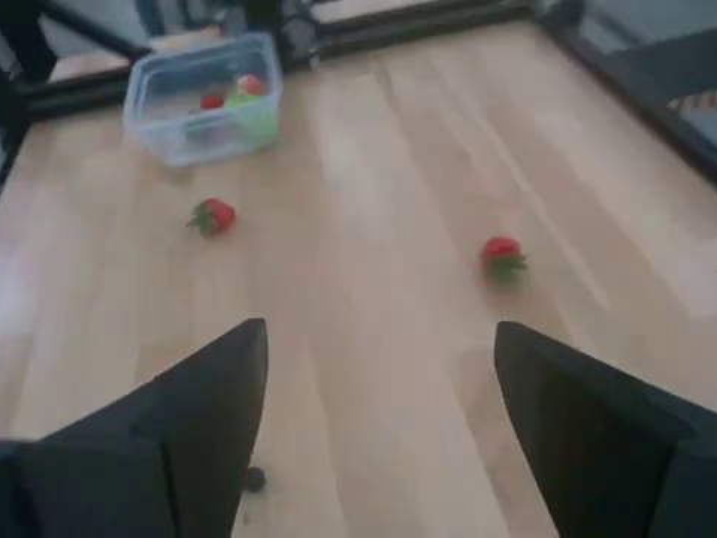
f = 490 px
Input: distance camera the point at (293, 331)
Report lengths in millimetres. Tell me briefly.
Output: 396 millimeters or so.
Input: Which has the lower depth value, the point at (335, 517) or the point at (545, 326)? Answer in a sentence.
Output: The point at (335, 517) sits closer.
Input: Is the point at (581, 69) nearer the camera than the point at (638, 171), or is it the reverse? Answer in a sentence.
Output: It's the point at (638, 171).
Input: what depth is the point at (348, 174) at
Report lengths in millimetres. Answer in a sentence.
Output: I'd say 517 millimeters.
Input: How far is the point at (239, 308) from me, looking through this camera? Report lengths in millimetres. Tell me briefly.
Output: Close to 416 millimeters.
